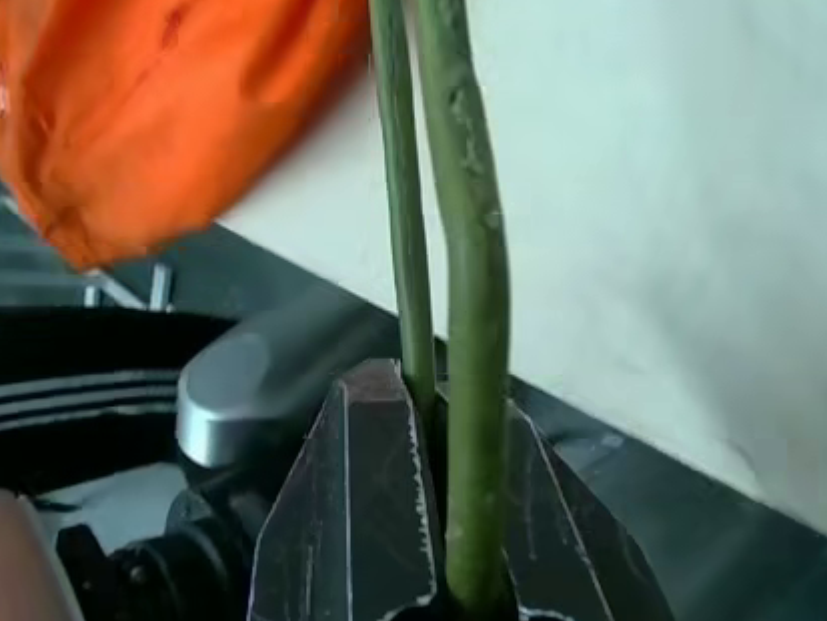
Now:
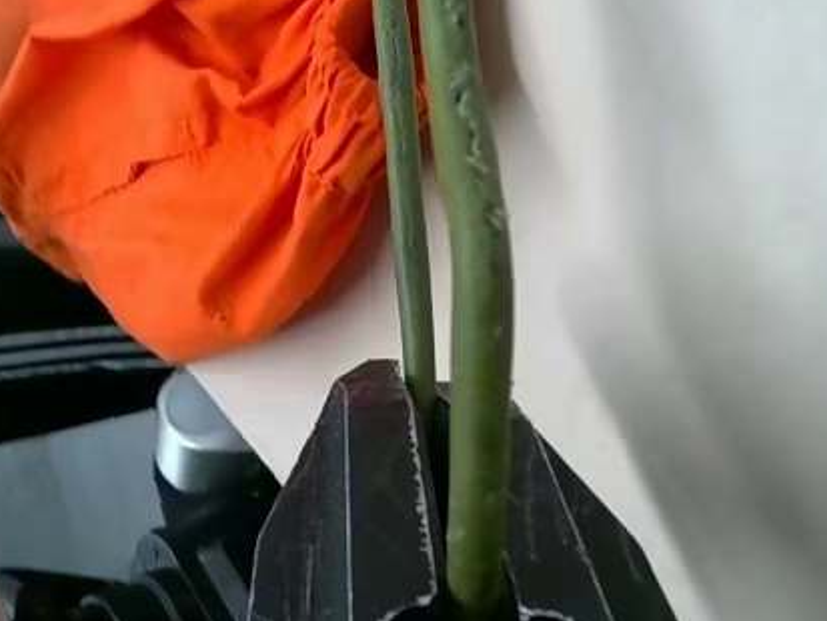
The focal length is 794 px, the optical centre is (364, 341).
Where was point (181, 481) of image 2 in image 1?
[205, 455]
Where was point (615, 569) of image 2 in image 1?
on the gripper
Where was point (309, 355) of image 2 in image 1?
[335, 151]
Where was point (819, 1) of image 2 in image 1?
out of view
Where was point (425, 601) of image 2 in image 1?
on the gripper
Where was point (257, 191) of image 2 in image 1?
out of view
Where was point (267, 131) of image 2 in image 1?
out of view
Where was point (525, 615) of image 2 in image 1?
on the gripper
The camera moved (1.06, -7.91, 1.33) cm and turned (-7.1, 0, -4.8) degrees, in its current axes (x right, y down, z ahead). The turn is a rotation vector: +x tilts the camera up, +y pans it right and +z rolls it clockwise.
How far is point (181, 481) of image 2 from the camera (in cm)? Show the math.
In image 1: (205, 455)
Lens distortion: small
Without the rotation = (205, 455) rotated by (7.1, 0, 4.8) degrees = (202, 342)
Shift in y = 342 - 481 = -139 px
Pixels from centre = 342 - 341 = 1 px
Depth = (focal length * move down - pixels from centre * move ahead) / shift = (794 * (-7.91) - 1 * 1.33) / (-139) = (-6280.54 - 1.33) / (-139) = -6281.87 / (-139) = 45.2 cm
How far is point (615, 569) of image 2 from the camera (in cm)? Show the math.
In image 1: it moves with the camera, so can't triangulate
Depth by eye: about 6.3 cm
